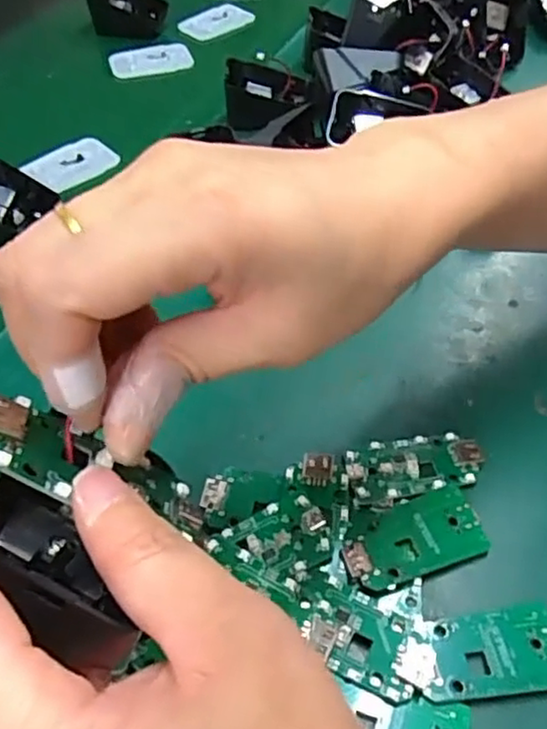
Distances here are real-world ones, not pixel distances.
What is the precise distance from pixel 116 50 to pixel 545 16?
39.1 cm

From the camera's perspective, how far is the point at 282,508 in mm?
291

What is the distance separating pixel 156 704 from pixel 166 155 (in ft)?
0.38

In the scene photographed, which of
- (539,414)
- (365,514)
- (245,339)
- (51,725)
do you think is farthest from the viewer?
(539,414)

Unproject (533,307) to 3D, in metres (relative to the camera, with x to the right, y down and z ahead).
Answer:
(0.152, -0.034, 0.380)

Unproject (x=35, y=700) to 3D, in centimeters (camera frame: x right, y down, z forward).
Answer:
(-3.9, 5.6, 11.5)

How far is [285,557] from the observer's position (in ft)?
0.92

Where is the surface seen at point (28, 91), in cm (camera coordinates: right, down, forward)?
(-20.3, -22.6, 54.4)

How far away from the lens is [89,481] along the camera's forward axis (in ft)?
0.53

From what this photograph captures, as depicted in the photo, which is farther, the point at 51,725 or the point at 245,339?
the point at 245,339

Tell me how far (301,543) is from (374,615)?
0.132ft

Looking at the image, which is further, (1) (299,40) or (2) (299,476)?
(1) (299,40)

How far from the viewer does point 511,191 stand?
0.641 feet

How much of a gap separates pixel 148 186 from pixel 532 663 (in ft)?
0.74

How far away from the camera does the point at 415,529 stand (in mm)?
288

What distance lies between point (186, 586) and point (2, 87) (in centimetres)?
52.7

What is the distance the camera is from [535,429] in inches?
12.76

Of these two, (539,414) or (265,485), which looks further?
(539,414)

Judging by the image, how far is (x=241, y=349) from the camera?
6.73 inches

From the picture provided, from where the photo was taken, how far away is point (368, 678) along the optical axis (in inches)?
9.97

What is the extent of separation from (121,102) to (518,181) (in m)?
0.44

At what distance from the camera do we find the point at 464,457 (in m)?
0.31

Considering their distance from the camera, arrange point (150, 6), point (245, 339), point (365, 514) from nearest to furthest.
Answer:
point (245, 339) → point (365, 514) → point (150, 6)
